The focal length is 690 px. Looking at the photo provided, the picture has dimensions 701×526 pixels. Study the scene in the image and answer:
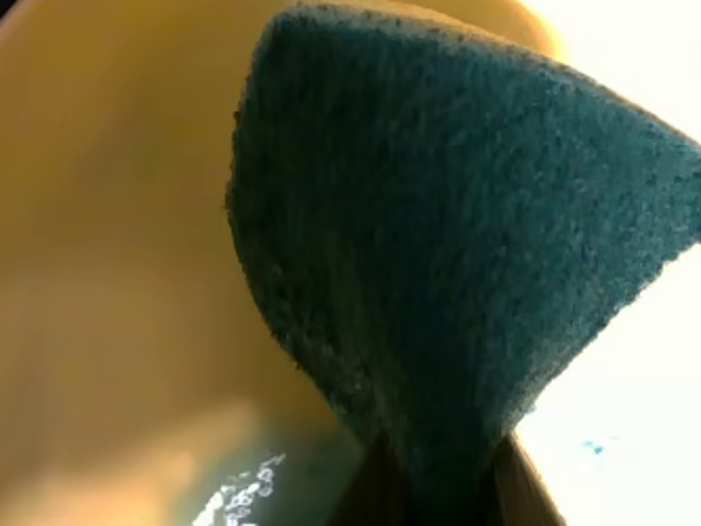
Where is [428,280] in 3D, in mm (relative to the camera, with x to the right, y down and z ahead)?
(10, 2, 88)

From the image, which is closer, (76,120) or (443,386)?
(443,386)

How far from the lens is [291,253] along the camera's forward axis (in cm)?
9.8

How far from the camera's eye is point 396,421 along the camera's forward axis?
0.292ft

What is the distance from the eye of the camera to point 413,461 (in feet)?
0.283

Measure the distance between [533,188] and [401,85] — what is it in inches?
0.86

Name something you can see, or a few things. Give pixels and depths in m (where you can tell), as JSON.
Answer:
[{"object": "plate", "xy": [38, 264]}, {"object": "teal sponge", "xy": [459, 243], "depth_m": 0.087}]

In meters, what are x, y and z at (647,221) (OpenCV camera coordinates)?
(0.041, -0.006, 0.091)

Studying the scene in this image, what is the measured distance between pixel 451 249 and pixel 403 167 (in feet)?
0.040

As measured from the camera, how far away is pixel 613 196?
9.0cm

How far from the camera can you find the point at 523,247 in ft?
0.289

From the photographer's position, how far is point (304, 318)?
0.100 m

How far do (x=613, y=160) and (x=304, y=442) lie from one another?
7.1 cm

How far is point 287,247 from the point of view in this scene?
0.321ft

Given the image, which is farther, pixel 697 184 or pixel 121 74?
pixel 121 74

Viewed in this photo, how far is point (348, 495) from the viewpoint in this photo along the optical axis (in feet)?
0.243

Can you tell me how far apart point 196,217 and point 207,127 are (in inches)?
0.60
